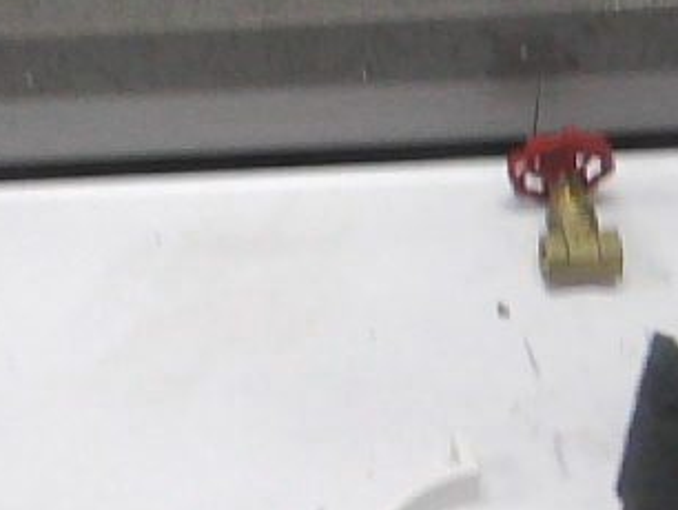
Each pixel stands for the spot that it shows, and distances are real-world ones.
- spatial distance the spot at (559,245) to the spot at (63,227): 24.7 cm.
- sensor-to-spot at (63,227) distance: 55.1 cm.
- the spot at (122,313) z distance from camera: 50.4 cm.
